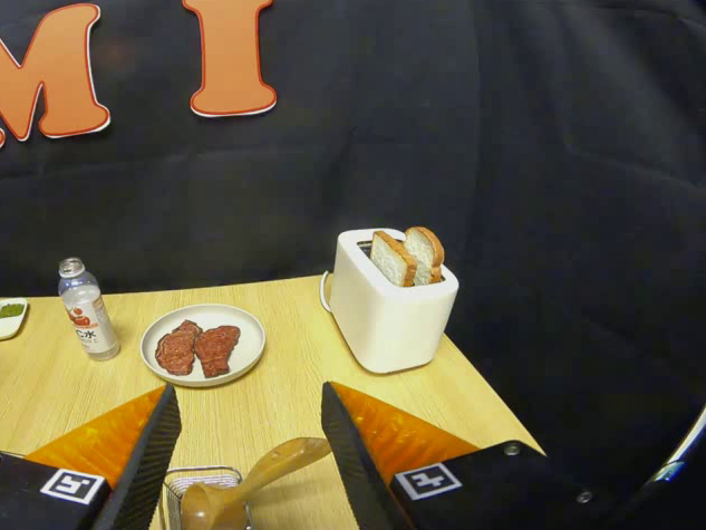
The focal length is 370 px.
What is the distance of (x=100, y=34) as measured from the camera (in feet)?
1.20

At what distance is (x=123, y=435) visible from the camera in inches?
3.45

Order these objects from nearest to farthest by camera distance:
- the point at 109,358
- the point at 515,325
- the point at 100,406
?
the point at 100,406 → the point at 109,358 → the point at 515,325

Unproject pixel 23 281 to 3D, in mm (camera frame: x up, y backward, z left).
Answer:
(-64, -526, 691)

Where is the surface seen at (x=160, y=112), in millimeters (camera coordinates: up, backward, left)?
(295, -484, 311)

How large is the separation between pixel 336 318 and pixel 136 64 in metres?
0.59

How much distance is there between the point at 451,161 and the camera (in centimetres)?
73.2

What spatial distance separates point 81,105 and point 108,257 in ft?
1.13

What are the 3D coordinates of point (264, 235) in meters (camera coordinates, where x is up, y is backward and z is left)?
(0.063, -0.670, 0.169)

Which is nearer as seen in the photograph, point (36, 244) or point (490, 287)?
point (36, 244)

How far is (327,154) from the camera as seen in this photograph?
2.072 ft

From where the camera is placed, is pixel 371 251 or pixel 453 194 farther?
pixel 453 194

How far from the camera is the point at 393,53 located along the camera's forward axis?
57.6 centimetres

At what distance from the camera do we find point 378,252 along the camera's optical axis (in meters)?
0.48

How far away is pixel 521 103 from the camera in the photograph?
2.112 ft

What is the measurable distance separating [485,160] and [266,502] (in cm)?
81.3

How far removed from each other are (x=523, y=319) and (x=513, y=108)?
512 mm

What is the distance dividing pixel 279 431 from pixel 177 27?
0.70 m

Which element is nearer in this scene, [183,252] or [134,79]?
[134,79]

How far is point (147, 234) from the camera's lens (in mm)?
586

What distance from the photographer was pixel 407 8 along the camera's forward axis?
542 millimetres

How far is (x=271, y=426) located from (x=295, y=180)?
0.47 meters

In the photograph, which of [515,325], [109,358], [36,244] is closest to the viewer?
[109,358]
